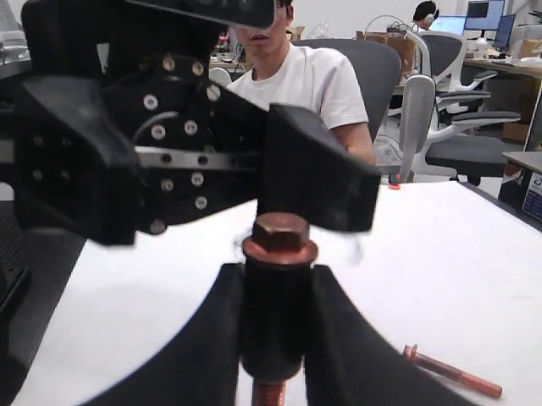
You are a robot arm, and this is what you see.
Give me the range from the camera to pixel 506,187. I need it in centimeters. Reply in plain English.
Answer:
From the lens, pixel 506,187 is about 71.0 cm away.
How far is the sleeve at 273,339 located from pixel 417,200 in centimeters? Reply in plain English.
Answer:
Pixel 417,200 lies at a distance from the sleeve at 273,339 of about 57.4 cm.
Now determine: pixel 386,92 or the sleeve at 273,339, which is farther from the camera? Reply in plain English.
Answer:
Looking at pixel 386,92 and the sleeve at 273,339, the one further back is pixel 386,92.
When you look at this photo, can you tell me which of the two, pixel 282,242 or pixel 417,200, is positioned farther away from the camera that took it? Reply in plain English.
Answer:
In this photo, of pixel 282,242 and pixel 417,200, the more distant one is pixel 417,200.
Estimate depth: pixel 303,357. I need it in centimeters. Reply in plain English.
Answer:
In camera coordinates, pixel 303,357 has a depth of 11.2 cm.
